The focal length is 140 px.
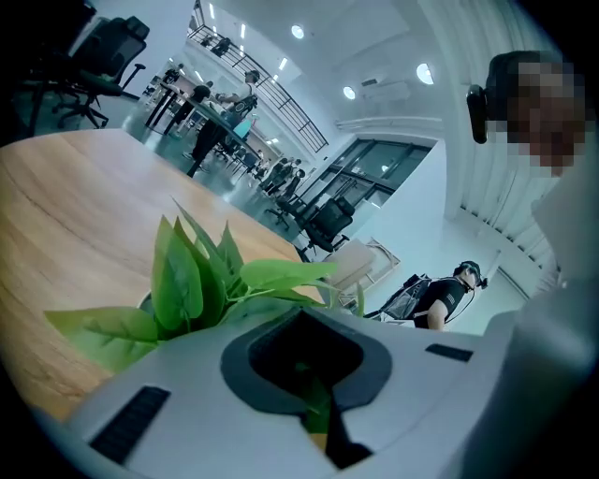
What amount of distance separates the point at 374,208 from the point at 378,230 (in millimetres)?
942

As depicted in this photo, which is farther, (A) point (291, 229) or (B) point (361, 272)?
(A) point (291, 229)

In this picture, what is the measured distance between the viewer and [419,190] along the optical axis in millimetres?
2308

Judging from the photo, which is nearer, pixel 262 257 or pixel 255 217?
pixel 262 257

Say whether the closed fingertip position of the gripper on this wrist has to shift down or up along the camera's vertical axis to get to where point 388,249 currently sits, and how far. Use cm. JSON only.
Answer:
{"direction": "down", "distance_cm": 14.3}

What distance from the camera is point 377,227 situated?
2.646 m

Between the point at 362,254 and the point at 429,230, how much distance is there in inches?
50.51

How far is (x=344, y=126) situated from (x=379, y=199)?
163.77 inches

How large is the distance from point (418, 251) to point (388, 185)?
1.961m

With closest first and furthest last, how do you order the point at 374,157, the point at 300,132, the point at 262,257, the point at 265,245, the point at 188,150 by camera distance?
1. the point at 262,257
2. the point at 265,245
3. the point at 188,150
4. the point at 374,157
5. the point at 300,132

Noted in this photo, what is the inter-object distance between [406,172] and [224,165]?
504.3 centimetres

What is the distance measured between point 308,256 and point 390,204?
2.066 meters

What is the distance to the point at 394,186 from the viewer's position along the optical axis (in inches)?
118.18

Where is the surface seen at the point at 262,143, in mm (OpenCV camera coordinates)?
(-1438, -3770, 4888)

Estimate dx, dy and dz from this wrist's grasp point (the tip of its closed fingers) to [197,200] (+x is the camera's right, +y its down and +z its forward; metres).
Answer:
(-0.340, -0.177, 0.285)

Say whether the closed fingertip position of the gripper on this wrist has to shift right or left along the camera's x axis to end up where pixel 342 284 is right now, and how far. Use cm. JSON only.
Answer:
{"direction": "right", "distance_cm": 72.1}

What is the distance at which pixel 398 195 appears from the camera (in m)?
2.592

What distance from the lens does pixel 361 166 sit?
426.4cm

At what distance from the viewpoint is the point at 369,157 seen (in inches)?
165.92

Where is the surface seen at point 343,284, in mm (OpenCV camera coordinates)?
(758, 782, 2252)

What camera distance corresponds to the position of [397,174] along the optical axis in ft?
10.720

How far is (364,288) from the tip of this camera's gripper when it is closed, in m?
2.365

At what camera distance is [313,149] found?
18.032ft

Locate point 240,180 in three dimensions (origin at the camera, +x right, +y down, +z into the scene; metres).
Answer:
(-1.575, -1.572, 3.470)

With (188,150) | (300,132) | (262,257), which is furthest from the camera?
(300,132)

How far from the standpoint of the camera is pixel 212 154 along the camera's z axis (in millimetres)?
3330

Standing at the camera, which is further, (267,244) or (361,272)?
(361,272)
